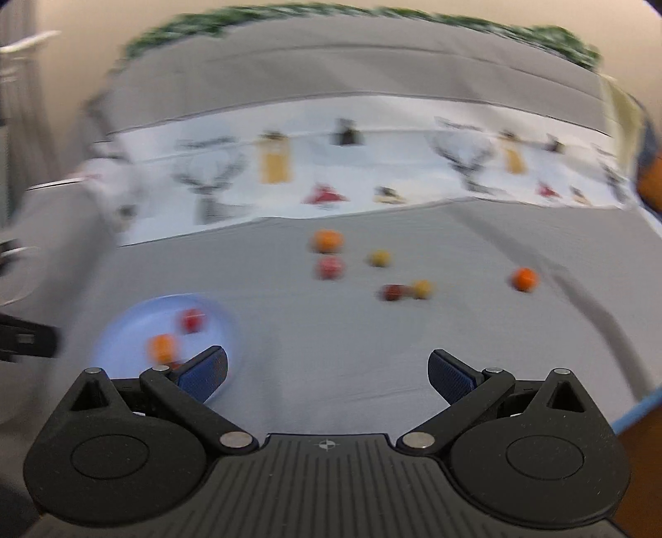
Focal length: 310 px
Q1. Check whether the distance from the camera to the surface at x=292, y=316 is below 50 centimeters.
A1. Yes.

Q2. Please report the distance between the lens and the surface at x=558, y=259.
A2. 45.6 centimeters.

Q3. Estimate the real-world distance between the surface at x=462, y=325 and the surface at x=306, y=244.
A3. 29.2 centimeters.

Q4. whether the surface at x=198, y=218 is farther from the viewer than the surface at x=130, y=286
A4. Yes.

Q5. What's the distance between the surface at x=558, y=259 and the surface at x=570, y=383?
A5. 52.8 centimeters.

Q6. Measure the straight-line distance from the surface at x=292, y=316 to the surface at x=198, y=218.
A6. 36.6 centimeters.

